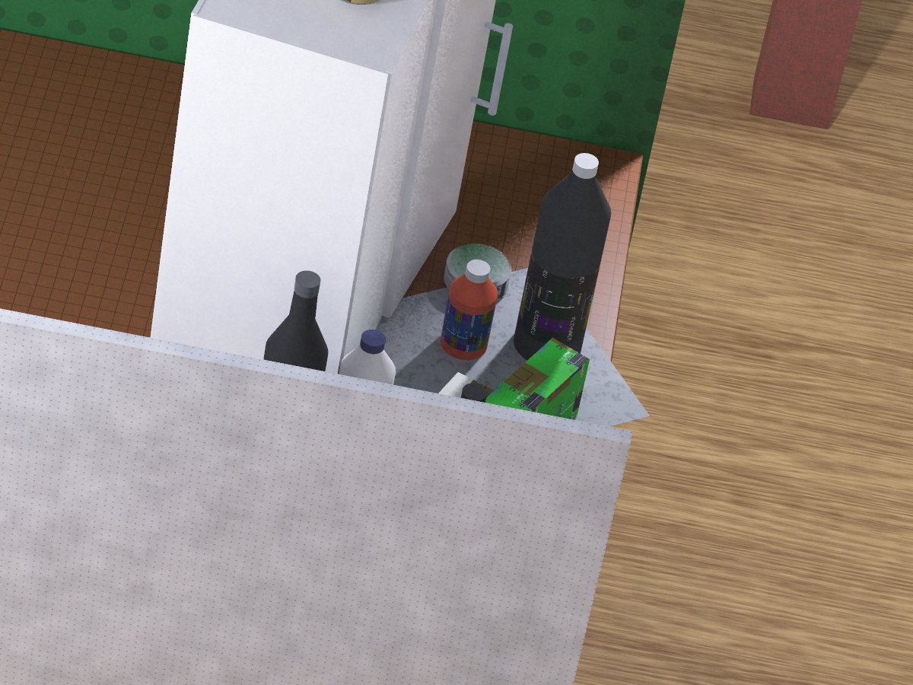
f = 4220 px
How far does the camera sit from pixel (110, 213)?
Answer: 547 cm
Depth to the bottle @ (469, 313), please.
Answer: 531 cm
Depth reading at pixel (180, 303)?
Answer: 519 cm
